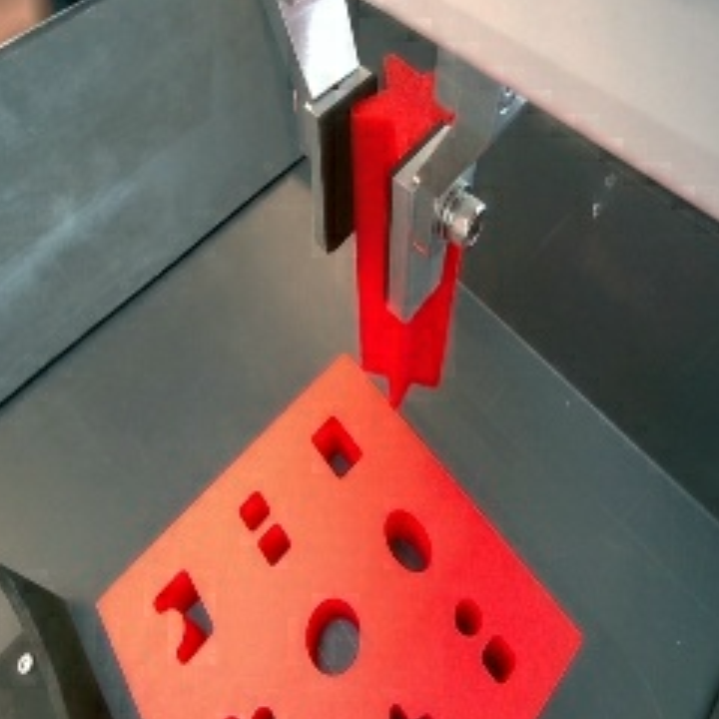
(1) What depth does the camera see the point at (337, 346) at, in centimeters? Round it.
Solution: That's 45 cm.
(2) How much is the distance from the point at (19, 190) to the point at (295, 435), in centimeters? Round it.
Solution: The distance is about 32 cm.
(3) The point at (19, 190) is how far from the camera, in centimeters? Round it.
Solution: 43 cm or so.
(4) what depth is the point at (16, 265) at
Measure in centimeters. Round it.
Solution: The point at (16, 265) sits about 43 cm away.
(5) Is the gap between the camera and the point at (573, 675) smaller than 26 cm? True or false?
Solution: false
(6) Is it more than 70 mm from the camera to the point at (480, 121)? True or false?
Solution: true
